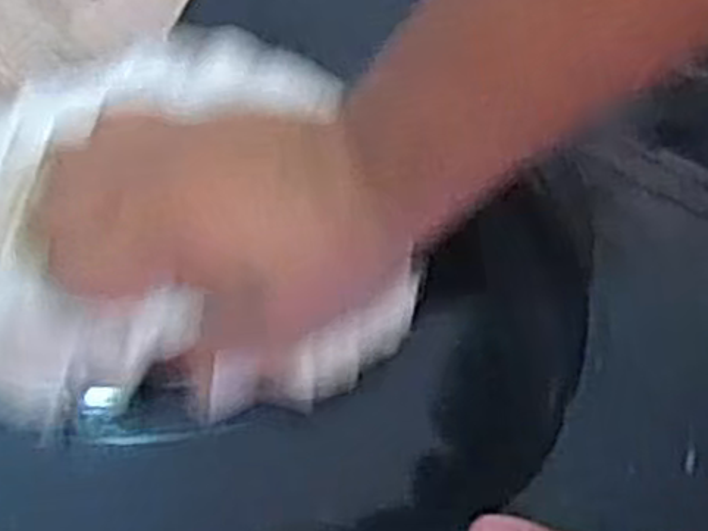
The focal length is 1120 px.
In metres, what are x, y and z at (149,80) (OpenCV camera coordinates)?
(-0.080, -0.072, 0.429)

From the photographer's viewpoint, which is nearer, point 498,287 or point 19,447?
point 19,447

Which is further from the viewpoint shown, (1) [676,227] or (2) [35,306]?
(1) [676,227]

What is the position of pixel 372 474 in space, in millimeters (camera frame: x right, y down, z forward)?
(6, 76, 414)

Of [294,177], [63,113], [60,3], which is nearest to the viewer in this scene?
[294,177]

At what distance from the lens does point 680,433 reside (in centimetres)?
42.7

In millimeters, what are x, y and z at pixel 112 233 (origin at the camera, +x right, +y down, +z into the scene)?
(-83, -11, 378)

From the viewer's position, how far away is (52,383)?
37.6 centimetres

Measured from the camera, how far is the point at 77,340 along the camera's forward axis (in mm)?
375

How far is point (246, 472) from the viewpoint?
40.9 cm

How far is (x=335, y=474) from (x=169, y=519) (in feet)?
0.203

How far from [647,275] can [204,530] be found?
19.3 centimetres

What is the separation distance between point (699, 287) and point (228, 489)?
0.195 m

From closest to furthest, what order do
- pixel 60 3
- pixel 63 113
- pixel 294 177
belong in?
1. pixel 294 177
2. pixel 63 113
3. pixel 60 3

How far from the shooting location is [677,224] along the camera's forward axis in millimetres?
445

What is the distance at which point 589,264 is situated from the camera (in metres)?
0.440

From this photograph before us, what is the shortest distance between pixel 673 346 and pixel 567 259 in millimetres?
50

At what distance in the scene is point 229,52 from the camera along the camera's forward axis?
0.440m

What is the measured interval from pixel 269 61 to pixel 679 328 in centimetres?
18.8

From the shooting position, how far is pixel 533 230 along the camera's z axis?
1.439ft

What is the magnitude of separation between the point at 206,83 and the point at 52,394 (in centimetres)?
13.4

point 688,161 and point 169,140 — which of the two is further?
point 688,161

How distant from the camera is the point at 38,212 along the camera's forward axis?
38.7cm
